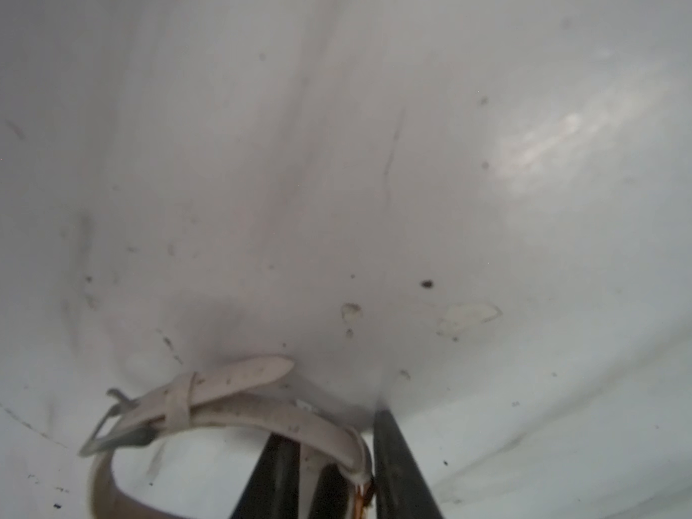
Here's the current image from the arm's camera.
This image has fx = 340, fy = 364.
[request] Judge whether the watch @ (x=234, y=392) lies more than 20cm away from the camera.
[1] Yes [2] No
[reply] 2
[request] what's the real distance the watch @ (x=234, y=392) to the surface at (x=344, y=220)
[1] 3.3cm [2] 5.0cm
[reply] 2
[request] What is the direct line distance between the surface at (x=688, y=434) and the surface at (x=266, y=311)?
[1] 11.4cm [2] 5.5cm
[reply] 1
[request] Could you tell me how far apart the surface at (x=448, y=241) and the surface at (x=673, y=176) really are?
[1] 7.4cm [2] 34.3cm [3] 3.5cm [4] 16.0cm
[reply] 3
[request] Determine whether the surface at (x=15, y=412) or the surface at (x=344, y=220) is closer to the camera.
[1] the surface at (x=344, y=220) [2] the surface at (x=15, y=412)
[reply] 1
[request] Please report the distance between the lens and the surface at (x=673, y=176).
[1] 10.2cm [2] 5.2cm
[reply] 2
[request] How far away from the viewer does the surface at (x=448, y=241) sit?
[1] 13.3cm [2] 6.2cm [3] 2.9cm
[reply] 2
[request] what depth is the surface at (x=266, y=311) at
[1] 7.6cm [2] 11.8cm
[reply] 1
